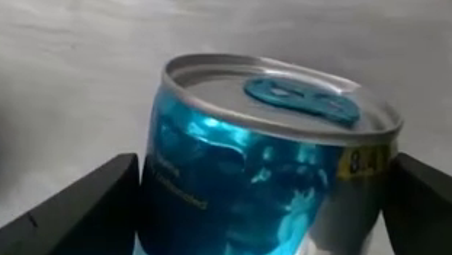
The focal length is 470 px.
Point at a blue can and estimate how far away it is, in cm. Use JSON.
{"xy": [259, 204], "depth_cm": 8.2}
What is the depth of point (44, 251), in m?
0.060
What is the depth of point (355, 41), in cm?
11.9
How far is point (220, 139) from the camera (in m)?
0.082
